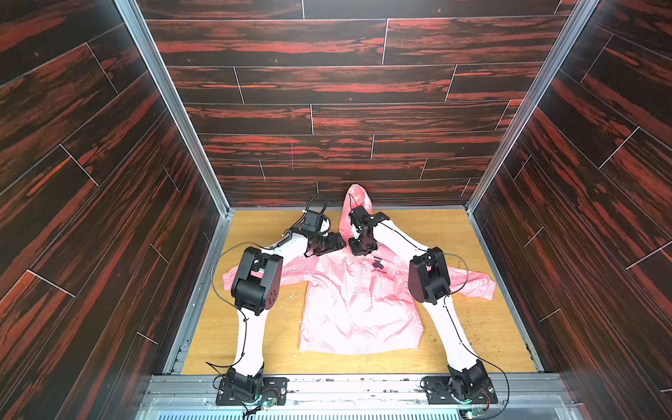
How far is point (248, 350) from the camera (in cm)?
61.9
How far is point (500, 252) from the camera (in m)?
1.045
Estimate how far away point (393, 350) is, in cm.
81.9
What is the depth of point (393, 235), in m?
0.727
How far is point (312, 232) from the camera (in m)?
0.837
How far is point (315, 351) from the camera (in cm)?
81.5
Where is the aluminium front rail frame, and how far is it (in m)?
(325, 397), 0.752 m
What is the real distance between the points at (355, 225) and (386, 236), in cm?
17.5
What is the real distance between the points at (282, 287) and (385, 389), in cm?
47.9
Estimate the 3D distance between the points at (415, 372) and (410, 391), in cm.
5.7
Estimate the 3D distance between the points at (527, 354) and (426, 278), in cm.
52.0
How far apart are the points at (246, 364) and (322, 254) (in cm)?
43.2
